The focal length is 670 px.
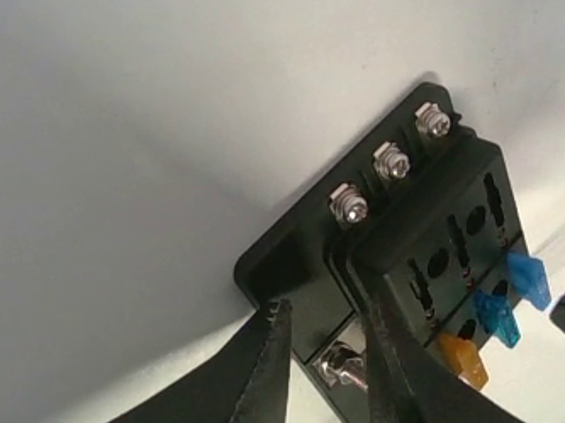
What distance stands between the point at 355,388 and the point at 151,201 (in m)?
0.082

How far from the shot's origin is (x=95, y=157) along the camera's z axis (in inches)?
4.62

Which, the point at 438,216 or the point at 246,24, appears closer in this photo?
the point at 246,24

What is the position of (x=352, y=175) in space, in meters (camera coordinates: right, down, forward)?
(0.016, -0.008, 0.152)

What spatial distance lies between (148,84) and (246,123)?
23 millimetres

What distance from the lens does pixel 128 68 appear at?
0.379 ft

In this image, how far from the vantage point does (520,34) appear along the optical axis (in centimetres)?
17.8

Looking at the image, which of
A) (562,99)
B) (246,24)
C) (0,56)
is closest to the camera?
(0,56)

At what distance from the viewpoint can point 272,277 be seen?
0.478ft

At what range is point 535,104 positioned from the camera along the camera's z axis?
0.193 metres

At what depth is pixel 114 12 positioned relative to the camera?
0.365 ft

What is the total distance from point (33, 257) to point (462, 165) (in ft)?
0.317

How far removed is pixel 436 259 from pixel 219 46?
75mm

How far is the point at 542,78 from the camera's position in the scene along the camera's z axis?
0.625ft

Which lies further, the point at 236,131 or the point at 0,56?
the point at 236,131

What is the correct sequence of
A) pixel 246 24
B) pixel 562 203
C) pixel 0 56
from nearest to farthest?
pixel 0 56 → pixel 246 24 → pixel 562 203

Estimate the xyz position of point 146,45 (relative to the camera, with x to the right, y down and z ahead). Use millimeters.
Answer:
(-23, -28, 116)

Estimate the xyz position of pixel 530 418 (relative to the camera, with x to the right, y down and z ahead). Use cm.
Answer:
(3.1, 2.6, 8.1)

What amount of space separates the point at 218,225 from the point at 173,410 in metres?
0.056

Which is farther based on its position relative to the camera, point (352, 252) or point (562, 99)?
point (562, 99)

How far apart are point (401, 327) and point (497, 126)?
7.7cm

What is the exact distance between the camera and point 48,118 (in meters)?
0.110

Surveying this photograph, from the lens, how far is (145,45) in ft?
0.381
